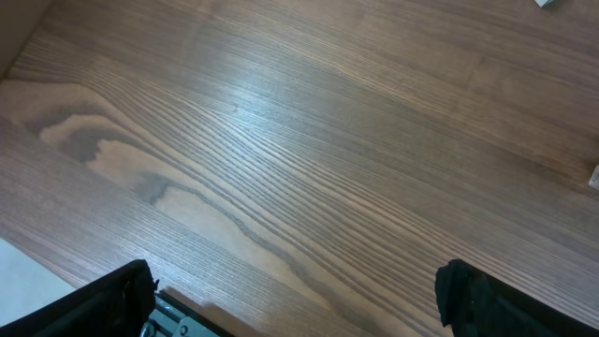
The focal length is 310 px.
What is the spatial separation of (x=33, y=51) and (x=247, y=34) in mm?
353

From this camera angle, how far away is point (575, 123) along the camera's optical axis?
36.4 centimetres

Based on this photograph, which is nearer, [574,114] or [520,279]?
[520,279]

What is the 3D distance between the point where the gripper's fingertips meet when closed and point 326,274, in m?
0.289

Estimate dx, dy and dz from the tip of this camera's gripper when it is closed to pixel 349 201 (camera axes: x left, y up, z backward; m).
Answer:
(-0.062, -0.007, -0.284)

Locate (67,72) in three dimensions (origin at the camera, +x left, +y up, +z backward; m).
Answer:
(0.361, 0.150, -0.466)

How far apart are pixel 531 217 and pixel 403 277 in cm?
16.4

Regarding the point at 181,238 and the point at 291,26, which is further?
the point at 291,26

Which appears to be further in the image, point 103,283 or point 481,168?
point 481,168

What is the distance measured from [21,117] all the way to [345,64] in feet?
1.623

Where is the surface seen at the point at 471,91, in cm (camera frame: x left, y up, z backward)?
(-21.8, 10.0, -38.6)

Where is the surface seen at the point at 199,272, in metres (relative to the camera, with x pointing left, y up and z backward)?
(0.128, -0.132, -0.385)

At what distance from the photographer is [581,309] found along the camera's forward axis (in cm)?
32.8

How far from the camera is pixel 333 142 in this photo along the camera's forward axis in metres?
0.395

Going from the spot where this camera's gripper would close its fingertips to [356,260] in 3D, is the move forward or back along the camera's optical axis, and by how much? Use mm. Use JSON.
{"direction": "forward", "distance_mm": 270}

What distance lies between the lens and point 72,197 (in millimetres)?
425

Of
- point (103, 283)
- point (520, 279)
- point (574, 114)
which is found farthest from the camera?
point (574, 114)

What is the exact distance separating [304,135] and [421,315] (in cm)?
25.7

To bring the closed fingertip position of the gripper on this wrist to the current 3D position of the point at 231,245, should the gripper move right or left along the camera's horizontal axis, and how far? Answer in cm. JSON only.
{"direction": "left", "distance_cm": 8.7}

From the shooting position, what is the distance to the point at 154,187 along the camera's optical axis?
41.3 cm

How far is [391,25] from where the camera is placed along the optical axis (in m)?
0.416

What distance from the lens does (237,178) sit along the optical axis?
40.2 cm

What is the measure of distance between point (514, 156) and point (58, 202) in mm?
609

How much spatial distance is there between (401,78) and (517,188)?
0.639ft

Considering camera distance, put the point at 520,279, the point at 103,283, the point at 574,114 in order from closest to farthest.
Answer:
the point at 103,283
the point at 520,279
the point at 574,114

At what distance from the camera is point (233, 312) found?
371mm

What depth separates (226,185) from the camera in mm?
402
